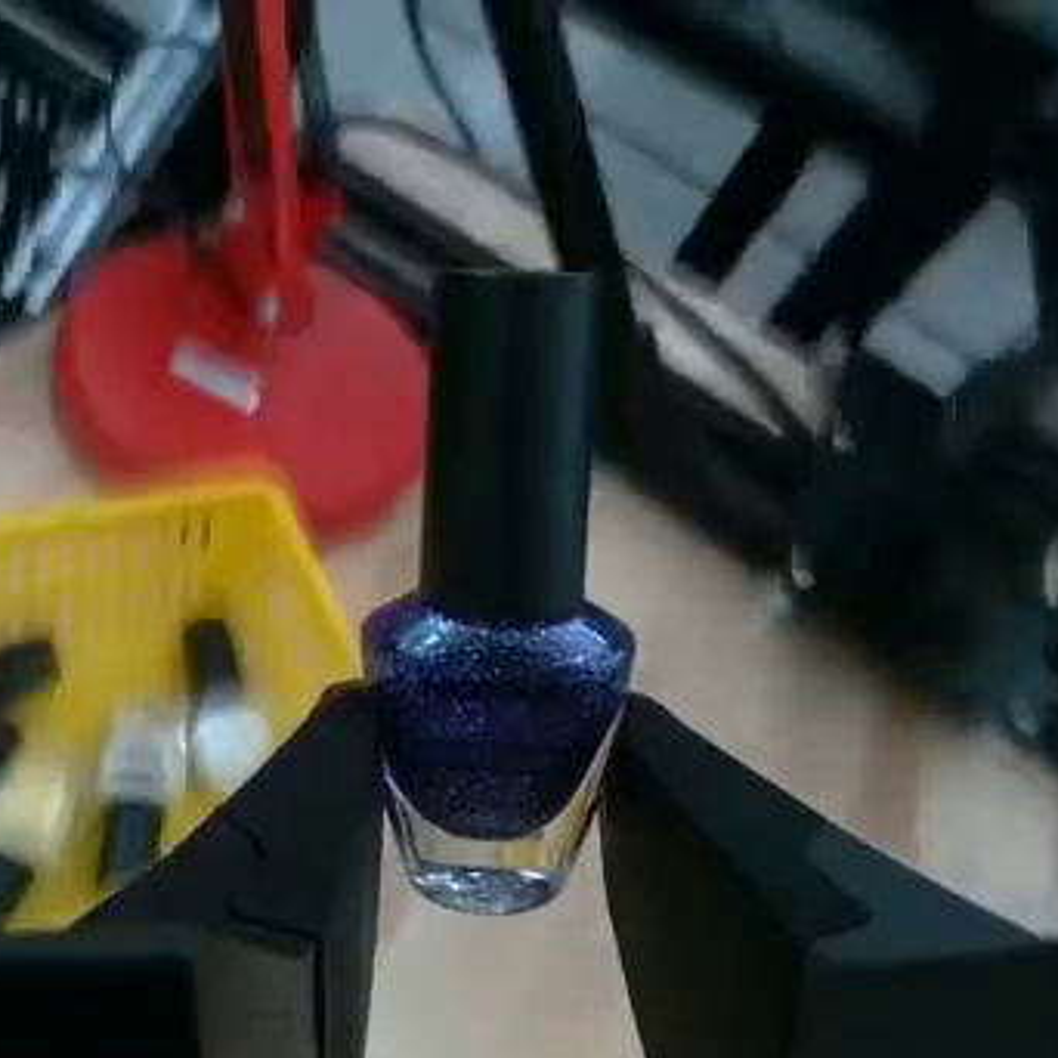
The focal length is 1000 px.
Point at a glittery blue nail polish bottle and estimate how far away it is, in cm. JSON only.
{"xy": [496, 651], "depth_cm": 9.0}
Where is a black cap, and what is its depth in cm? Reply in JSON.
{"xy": [515, 354], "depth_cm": 8.6}
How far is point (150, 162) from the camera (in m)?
0.38
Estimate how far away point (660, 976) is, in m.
0.08
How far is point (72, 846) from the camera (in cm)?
26.7
